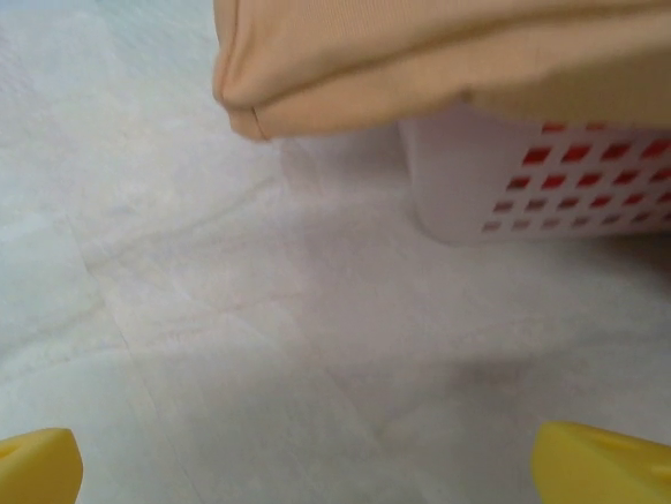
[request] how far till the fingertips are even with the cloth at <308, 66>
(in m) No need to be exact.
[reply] 0.04
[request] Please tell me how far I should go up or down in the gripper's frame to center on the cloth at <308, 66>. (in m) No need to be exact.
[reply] 0.07 up
